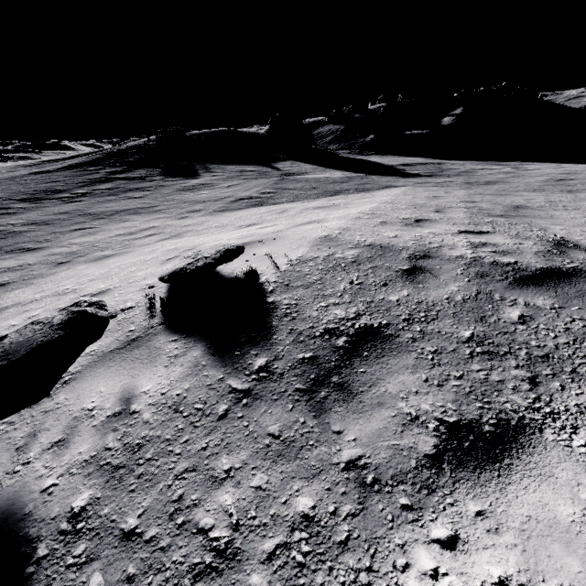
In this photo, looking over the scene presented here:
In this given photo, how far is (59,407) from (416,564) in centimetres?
260

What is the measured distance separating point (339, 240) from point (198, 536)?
359cm

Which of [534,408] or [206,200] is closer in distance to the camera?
[534,408]

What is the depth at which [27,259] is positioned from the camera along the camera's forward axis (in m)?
8.13

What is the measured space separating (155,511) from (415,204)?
309 inches

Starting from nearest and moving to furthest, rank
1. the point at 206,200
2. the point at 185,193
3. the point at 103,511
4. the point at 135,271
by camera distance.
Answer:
the point at 103,511 → the point at 135,271 → the point at 206,200 → the point at 185,193

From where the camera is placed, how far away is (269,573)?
4.34 feet

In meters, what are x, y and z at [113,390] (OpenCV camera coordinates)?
(-1.42, 0.78, 2.33)

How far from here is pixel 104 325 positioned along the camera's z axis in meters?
2.01

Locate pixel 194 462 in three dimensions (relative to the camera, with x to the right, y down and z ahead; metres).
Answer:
(-0.59, 1.02, 1.75)

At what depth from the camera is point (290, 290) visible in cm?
323

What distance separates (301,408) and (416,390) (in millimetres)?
819

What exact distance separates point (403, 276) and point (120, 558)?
3.17 meters

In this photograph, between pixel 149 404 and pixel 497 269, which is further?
pixel 497 269

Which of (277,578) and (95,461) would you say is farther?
(95,461)

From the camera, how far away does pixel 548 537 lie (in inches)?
50.8

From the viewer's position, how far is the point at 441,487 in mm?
1562

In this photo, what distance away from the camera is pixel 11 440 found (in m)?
2.11

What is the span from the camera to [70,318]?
1919 millimetres

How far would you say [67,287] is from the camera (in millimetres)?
5395

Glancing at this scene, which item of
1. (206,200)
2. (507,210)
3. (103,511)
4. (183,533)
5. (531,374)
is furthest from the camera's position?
(206,200)

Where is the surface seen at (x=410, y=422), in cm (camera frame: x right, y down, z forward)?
(75, 83, 188)

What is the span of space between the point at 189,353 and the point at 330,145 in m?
74.6
